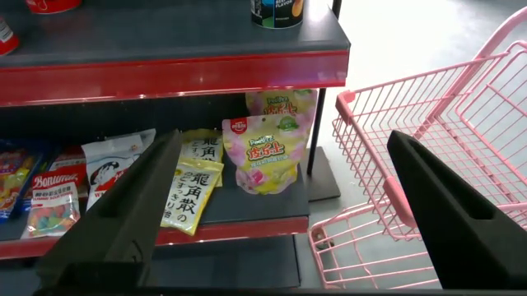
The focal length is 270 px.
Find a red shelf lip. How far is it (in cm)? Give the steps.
Location: (146, 79)
Edge pixels: (173, 59), (175, 95)
Apparent size = sqrt((175 - 173)**2 + (95 - 59)**2) = 36 px
True size ~ 3.8 cm
Distance = focal length * true size / apparent size = 270 * 3.8 / 36 = 28.5 cm
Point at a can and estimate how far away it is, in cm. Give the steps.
Location: (277, 13)
Edge pixels: (252, 14), (302, 14)
Apparent size = 302 - 252 = 50 px
True size ~ 5.8 cm
Distance = focal length * true size / apparent size = 270 * 5.8 / 50 = 31.3 cm
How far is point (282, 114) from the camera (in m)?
0.55
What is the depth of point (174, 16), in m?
0.35
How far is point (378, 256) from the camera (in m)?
1.00
